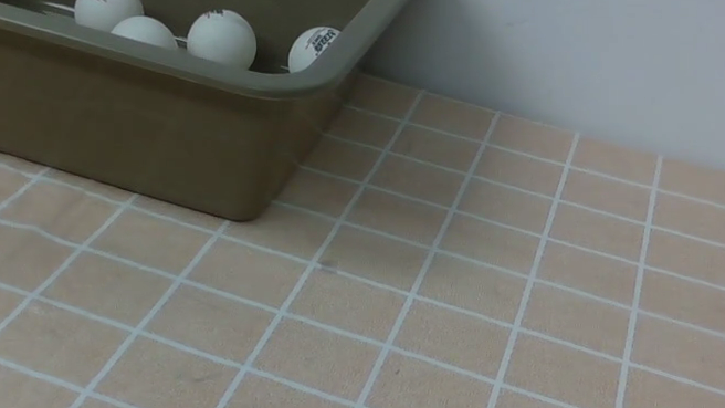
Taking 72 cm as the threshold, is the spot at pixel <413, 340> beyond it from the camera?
No

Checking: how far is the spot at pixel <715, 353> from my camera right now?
45 cm

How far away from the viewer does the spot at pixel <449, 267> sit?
47 cm

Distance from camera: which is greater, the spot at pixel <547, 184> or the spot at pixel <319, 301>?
The spot at pixel <547, 184>

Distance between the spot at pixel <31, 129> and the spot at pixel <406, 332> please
20 cm

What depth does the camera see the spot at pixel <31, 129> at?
47 cm

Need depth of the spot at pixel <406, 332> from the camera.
43 cm

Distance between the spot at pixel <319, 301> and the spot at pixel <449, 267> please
7 cm

